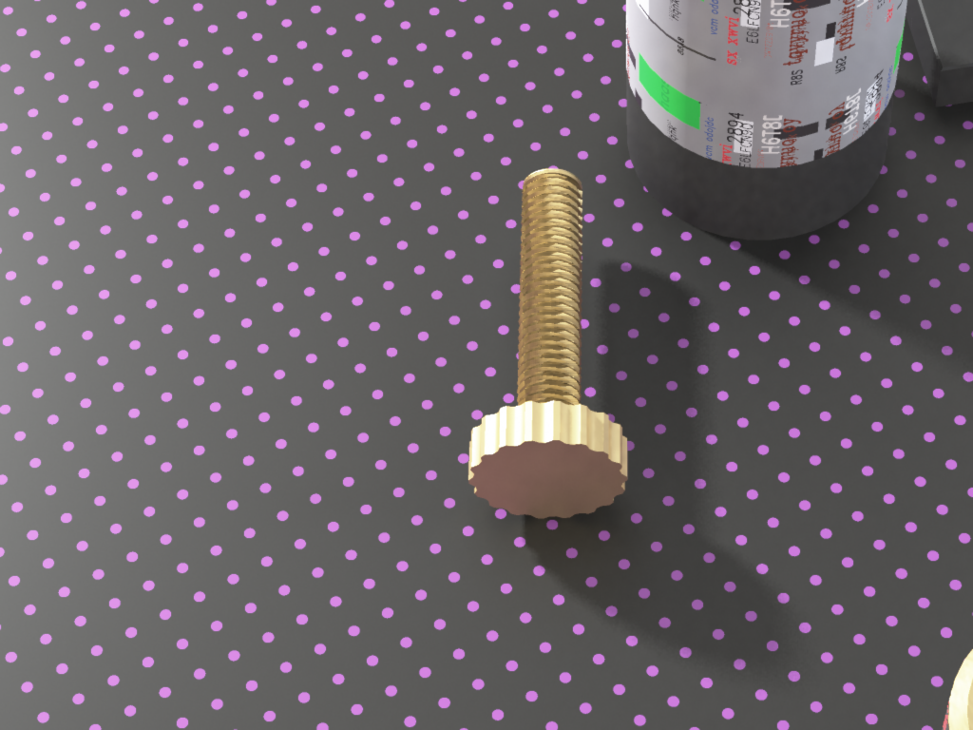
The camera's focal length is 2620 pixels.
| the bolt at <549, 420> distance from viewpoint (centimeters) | 77.4 |
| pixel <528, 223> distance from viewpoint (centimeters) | 83.6 |
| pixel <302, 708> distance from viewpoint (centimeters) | 78.0 |
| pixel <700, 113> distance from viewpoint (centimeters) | 81.4 |
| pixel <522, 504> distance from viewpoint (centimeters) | 80.3 |
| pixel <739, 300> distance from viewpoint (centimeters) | 85.0 |
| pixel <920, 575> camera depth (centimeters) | 79.4 |
